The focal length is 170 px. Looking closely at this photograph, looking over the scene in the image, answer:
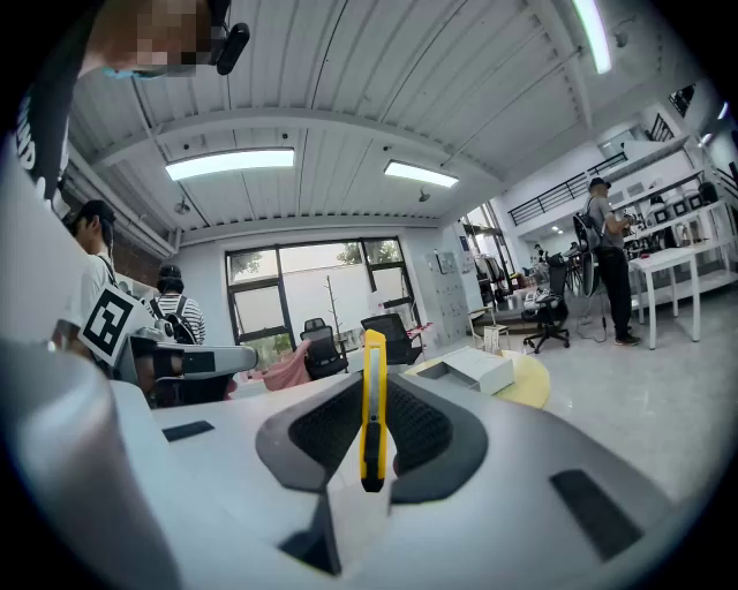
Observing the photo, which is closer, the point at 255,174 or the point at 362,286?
the point at 255,174

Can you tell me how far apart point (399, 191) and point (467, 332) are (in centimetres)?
310.8

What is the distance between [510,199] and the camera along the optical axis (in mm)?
3754

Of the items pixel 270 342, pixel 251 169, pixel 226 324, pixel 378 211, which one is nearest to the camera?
pixel 251 169

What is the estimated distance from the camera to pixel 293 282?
3.057m

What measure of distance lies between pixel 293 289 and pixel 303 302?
30.2 cm

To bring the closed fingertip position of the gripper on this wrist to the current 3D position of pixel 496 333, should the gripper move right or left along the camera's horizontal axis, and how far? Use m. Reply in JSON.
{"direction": "right", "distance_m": 0.526}

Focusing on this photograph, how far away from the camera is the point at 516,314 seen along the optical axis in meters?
2.690

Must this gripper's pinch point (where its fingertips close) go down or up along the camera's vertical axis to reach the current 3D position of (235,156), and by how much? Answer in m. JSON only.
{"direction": "up", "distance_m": 1.234}

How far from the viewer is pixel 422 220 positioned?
12.954ft

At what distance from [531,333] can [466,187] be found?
290.8 centimetres

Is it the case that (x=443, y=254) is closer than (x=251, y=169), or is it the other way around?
(x=251, y=169)

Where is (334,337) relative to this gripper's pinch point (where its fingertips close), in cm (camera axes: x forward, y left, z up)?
(297.9, 66.8, -79.9)

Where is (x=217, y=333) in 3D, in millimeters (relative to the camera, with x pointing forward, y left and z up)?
(2206, 2468, -690)

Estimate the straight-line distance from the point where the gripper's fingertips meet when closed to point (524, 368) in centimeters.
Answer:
72.5

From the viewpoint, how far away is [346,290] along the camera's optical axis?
341.9 centimetres

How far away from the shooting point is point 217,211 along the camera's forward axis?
1953 mm

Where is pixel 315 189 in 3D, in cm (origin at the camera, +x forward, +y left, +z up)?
(228.3, 82.9, 148.1)

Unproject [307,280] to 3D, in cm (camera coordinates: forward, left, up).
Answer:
(316.5, 121.7, 18.7)

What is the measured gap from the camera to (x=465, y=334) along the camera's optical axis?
3372 millimetres

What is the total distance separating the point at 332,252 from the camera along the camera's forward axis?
3450mm

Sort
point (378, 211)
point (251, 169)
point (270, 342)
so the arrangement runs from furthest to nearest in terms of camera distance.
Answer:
point (378, 211) > point (270, 342) > point (251, 169)

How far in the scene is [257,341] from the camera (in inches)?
102.66

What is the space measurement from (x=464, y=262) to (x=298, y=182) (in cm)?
387.5

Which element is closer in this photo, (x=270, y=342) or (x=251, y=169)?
(x=251, y=169)

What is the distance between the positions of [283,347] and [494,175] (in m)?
4.772

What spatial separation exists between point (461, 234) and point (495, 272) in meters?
1.447
